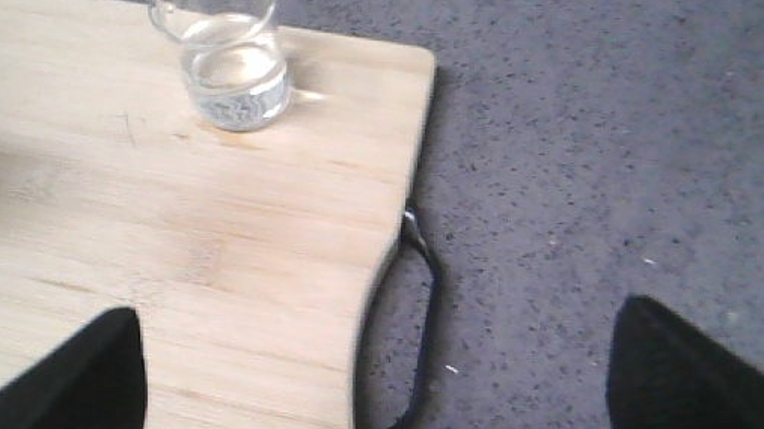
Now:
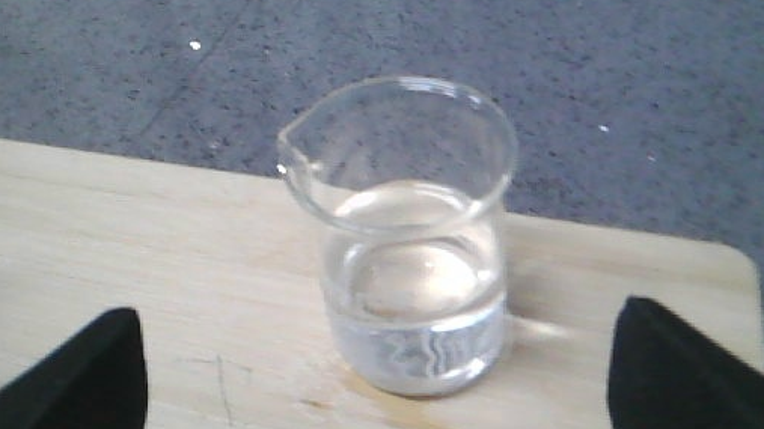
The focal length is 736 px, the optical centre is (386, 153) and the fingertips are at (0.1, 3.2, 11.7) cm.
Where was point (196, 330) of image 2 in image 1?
[110, 99]
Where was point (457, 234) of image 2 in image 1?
[252, 41]
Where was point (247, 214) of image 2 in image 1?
[138, 29]
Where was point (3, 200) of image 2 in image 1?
out of view
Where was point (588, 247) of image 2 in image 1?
[344, 49]
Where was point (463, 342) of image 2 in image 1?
[261, 101]
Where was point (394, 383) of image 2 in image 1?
[225, 124]
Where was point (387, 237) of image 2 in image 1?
[216, 47]
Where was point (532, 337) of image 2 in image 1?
[304, 100]
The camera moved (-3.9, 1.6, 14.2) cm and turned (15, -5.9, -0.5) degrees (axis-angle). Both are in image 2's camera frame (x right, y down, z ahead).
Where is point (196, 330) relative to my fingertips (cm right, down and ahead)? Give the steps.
In image 1: (110, 99)
Lens distortion: small
Without the rotation = (110, 99) rotated by (-15, 5.9, 0.5) degrees = (190, 290)
Parallax in y = 290 - 330 = -40 px
Pixels from centre = 290 - 153 = 137 px
Depth = (focal length * move down - pixels from centre * move ahead) / parallax = (736 * 1.6 - 137 * 14.2) / (-40) = (1177.6 - 1945.4) / (-40) = -767.8 / (-40) = 19.2 cm
Right of the camera = (x - centre x) * depth / focal length = (196 - 386) * 19.2 / 736 = -5.0 cm
Down from the camera = (y - centre y) * depth / focal length = (330 - 153) * 19.2 / 736 = 4.6 cm
Offset = (right, down, depth) - fingertips = (-5.0, 4.6, 19.2) - (0.1, 3.2, 11.7) = (-5.1, 1.4, 7.5) cm
Is that point where the fingertips would close? no
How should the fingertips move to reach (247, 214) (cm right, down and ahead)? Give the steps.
In image 1: (138, 29)
Lens distortion: small
Without the rotation = (138, 29) rotated by (-15, 5.9, 0.5) degrees = (222, 222)
Parallax in x = 222 - 247 = -25 px
Pixels from centre = 222 - 386 = -164 px
Depth = (focal length * move right - pixels from centre * move ahead) / parallax = (736 * (-3.9) - (-164) * 14.2) / (-25) = (-2870.4 - (-2328.8)) / (-25) = -541.6 / (-25) = 21.7 cm
Right of the camera = (x - centre x) * depth / focal length = (247 - 386) * 21.7 / 736 = -4.1 cm
Down from the camera = (y - centre y) * depth / focal length = (214 - 153) * 21.7 / 736 = 1.8 cm
Offset = (right, down, depth) - fingertips = (-4.1, 1.8, 21.7) - (0.1, 3.2, 11.7) = (-4.2, -1.4, 10.0) cm
Is that point where the fingertips would close? no
